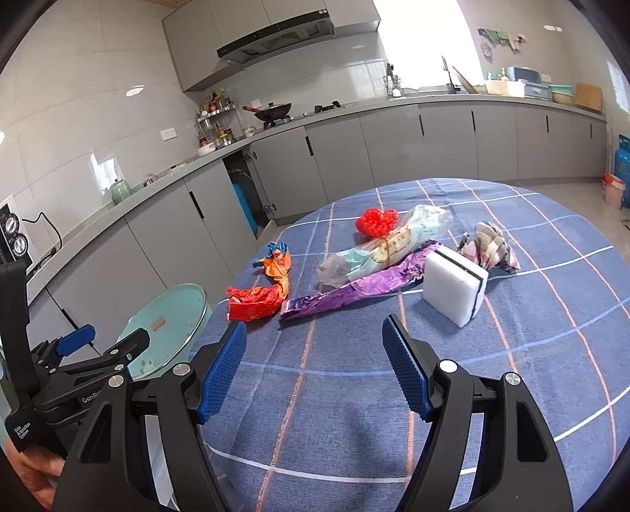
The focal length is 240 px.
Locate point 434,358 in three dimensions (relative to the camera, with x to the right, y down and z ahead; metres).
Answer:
(0.046, 0.038, 0.078)

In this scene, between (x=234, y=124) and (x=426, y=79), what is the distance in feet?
6.159

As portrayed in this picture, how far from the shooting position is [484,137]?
51.12 inches

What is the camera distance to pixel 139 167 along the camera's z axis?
124.8 centimetres

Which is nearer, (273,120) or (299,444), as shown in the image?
(299,444)

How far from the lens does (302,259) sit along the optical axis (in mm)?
345

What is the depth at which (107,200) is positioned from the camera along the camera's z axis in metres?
1.020

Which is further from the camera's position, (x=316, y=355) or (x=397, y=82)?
(x=397, y=82)

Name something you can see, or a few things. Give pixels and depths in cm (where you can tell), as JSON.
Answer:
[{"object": "red-orange wrapper", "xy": [262, 294], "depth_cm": 26.2}, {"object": "purple foil wrapper", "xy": [354, 290], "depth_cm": 23.9}, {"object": "red net", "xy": [376, 223]}, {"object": "bin", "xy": [169, 327], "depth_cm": 44.4}, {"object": "blue gas cylinder", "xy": [622, 169]}, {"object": "clear plastic bag", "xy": [378, 246]}]

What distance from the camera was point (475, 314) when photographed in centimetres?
18.3

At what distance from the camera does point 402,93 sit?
1686mm

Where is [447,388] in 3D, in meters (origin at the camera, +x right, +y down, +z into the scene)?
(0.044, 0.042, 0.062)

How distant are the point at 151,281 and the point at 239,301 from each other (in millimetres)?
739

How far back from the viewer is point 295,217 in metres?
1.963

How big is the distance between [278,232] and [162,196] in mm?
1141

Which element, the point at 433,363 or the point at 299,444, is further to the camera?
the point at 299,444

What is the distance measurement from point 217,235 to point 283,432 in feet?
3.921

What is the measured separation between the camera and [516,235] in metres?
0.244
